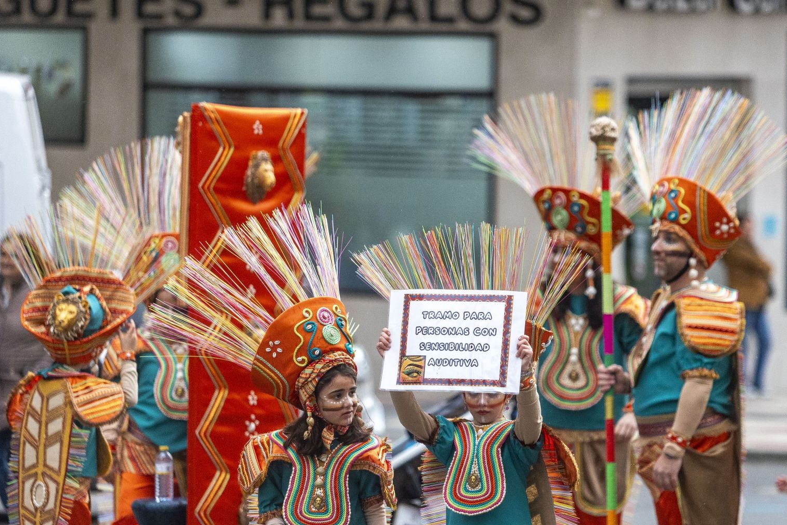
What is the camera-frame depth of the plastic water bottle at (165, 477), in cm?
1495.3
